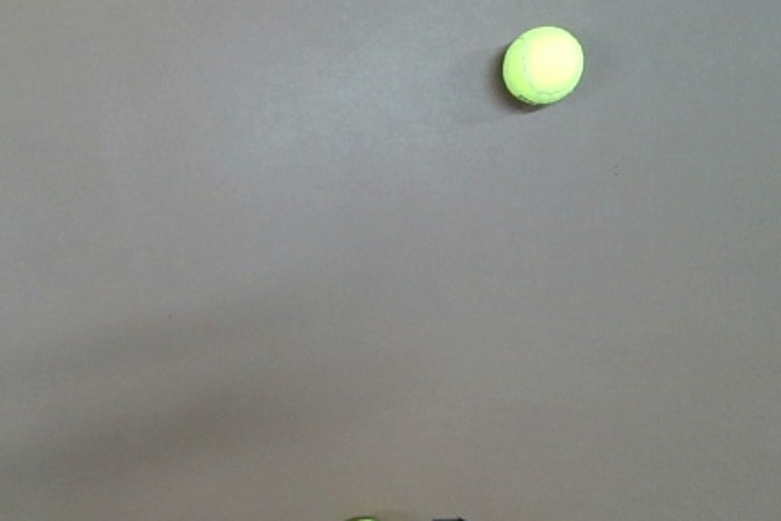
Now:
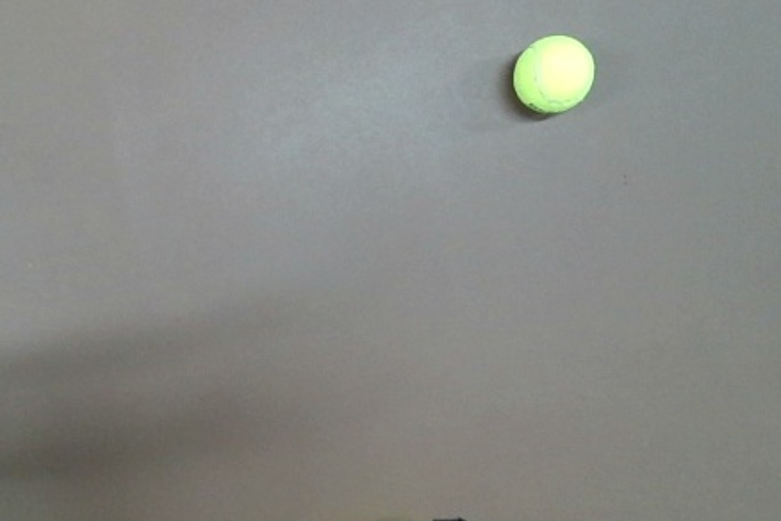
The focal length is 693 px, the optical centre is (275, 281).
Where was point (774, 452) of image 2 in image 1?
[768, 441]
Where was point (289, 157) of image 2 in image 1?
[279, 152]
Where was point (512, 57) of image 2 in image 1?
[501, 49]
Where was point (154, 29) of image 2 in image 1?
[141, 25]
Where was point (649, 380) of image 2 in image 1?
[643, 371]
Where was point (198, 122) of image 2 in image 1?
[187, 117]
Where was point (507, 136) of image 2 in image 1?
[497, 128]
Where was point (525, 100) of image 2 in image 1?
[514, 92]
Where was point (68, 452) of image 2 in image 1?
[62, 450]
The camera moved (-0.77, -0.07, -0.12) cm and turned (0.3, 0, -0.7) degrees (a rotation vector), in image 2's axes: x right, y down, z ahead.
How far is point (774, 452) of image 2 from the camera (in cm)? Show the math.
In image 1: (768, 441)
Lens distortion: small
With the camera's turn undone = (768, 441) rotated by (-0.3, 0, 0.7) degrees = (767, 451)
Parallax in x = 767 - 774 = -7 px, too small to triangulate
Depth by eye: about 67.7 cm
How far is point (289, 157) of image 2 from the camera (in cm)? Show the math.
In image 1: (279, 152)
Lens distortion: small
With the camera's turn undone = (279, 152) rotated by (-0.3, 0, 0.7) degrees = (281, 156)
Parallax in x = 281 - 289 = -8 px, too small to triangulate
Depth by eye: about 64.8 cm
